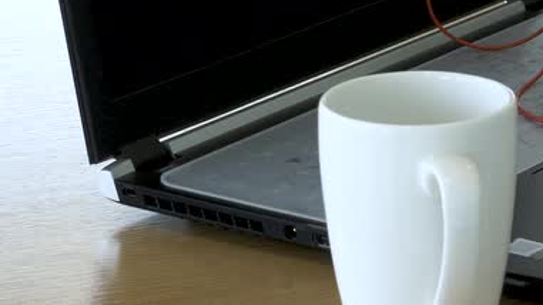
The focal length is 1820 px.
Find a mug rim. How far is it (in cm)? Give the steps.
Position in the image: (414, 74)
Endpoints: (321, 97), (516, 97)
Span in the image = 516 - 321 = 195 px
Real span ~ 7.3 cm
Depth = focal length * real span / span in the image = 1820 * 7.3 / 195 = 68.1 cm
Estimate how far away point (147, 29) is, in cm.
85.2
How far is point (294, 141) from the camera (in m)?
0.88
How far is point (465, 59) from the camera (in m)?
1.01
